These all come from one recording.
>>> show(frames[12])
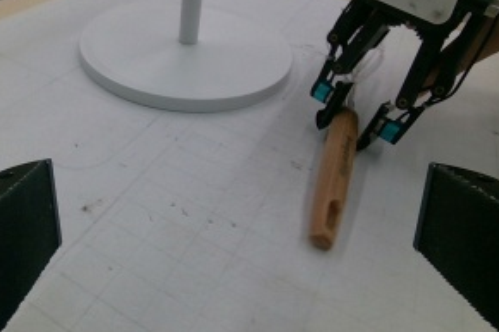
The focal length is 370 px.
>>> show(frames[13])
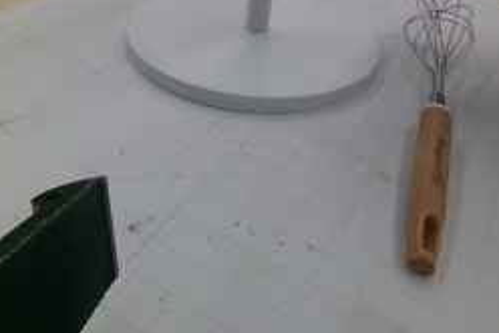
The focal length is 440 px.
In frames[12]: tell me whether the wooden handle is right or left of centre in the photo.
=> Right.
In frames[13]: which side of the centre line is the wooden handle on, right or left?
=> Right.
